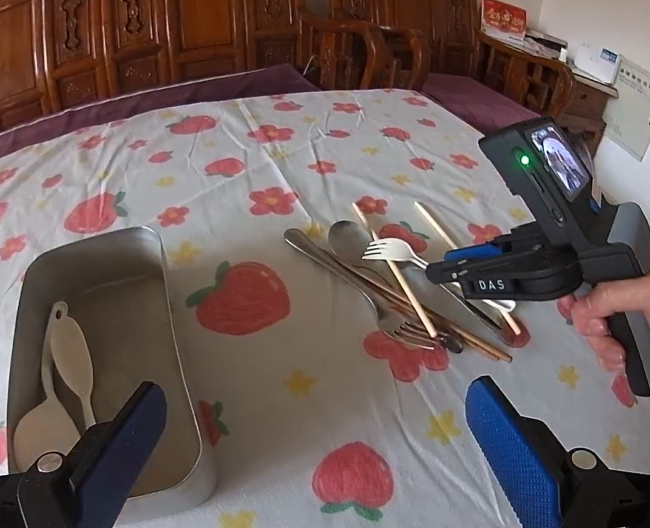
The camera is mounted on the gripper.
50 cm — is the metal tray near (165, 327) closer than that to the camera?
Yes.
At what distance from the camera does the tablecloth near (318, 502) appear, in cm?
19.0 cm.
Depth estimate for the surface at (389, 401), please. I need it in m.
0.244 m.
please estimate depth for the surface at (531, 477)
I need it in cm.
6.6 cm.
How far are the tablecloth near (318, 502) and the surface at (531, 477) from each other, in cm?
16.4 cm.
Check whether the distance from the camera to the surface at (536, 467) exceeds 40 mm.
Yes.
